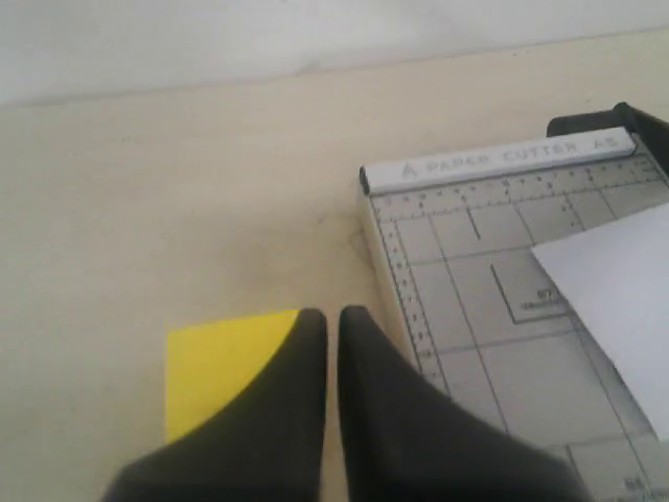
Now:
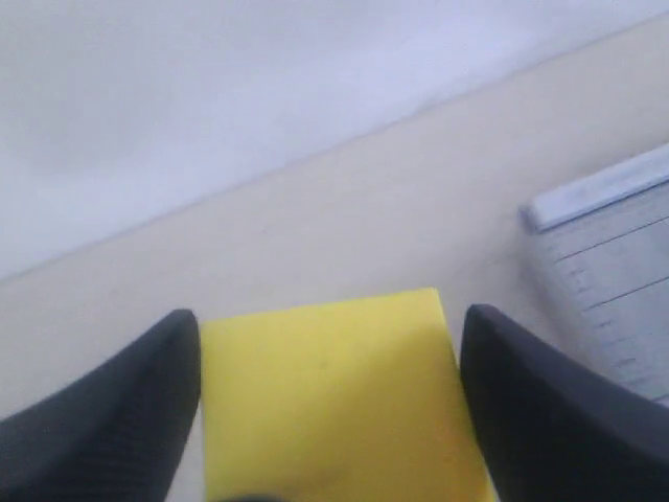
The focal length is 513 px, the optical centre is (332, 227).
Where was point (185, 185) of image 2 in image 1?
[56, 55]
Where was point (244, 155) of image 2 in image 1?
[127, 41]
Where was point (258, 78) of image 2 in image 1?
out of view
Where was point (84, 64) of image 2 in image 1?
out of view
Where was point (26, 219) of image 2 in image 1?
out of view
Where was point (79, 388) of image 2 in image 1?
on the gripper
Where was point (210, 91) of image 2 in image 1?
out of view
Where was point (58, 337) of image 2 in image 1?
out of view
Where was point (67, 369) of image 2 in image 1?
out of view
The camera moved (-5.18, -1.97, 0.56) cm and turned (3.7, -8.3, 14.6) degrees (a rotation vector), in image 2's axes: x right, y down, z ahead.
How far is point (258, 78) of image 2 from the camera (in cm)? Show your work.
Match in image 1: out of view, so can't triangulate
Estimated depth ~ 35.2 cm
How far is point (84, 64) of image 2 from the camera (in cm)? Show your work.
Match in image 1: out of view, so can't triangulate
Estimated depth ~ 31.4 cm
